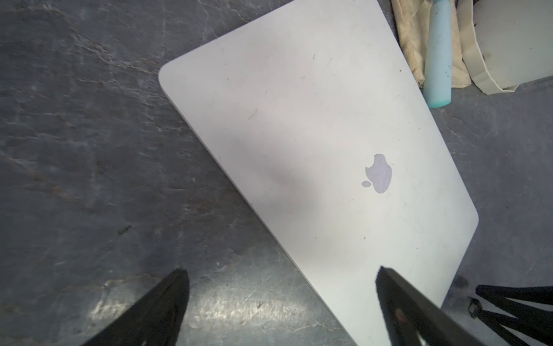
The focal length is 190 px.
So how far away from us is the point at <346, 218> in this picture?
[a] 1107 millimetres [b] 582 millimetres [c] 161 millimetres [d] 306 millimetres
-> [c]
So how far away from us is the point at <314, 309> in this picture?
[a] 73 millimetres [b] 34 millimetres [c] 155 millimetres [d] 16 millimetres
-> [c]
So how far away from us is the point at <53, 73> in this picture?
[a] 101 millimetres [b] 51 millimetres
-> [a]
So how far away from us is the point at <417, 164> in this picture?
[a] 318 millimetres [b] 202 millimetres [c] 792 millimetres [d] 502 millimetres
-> [b]
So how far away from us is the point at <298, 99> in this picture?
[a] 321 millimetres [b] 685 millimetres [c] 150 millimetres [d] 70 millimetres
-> [c]
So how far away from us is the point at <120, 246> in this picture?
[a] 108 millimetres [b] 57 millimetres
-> [a]
